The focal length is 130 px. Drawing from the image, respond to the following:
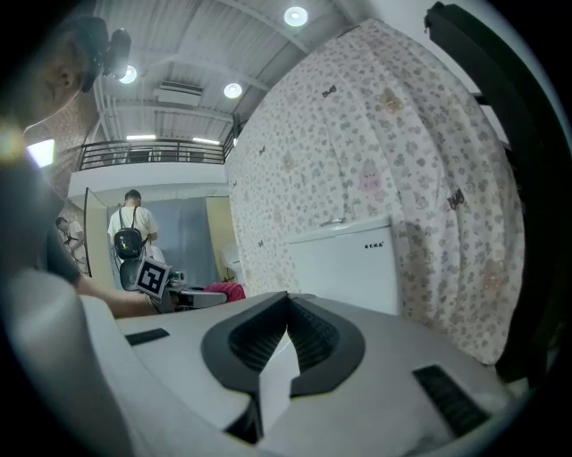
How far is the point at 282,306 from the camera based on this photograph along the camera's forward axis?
87 millimetres

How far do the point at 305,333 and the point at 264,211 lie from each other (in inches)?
38.32

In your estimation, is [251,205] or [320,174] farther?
[251,205]

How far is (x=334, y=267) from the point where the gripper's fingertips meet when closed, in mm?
320

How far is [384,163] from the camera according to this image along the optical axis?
42.4cm

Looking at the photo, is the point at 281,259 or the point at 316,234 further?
the point at 281,259

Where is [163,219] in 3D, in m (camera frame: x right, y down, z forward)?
(-2.230, -0.110, 1.925)

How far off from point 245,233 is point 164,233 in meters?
1.86

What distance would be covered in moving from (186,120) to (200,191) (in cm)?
304.6

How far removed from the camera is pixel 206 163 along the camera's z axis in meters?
3.24

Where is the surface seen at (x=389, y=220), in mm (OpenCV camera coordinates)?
(243, -12, 277)

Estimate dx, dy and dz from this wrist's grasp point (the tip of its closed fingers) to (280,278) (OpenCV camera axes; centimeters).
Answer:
(-4.5, 35.4, 87.1)

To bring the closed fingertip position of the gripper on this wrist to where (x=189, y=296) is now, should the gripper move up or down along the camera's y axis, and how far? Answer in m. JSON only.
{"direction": "down", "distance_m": 0.094}

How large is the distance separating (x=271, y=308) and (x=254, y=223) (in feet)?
3.63

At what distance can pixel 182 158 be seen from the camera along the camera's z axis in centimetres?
298.2

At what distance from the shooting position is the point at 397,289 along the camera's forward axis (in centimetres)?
27.0

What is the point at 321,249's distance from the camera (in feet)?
1.34

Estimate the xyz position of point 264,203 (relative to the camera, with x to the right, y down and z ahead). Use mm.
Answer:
(-165, -160, 993)

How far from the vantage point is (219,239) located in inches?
97.34

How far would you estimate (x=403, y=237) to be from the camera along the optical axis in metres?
0.40

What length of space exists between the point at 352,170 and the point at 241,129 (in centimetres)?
373.8

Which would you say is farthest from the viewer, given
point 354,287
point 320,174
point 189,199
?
point 189,199

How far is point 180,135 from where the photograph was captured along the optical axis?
11.599 feet

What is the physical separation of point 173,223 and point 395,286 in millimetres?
2920

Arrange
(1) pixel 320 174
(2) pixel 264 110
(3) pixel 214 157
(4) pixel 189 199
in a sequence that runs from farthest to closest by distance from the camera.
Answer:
(3) pixel 214 157, (4) pixel 189 199, (2) pixel 264 110, (1) pixel 320 174

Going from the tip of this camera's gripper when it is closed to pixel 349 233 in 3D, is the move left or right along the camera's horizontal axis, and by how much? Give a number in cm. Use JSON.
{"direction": "right", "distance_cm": 17.3}

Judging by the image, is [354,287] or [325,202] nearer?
[354,287]
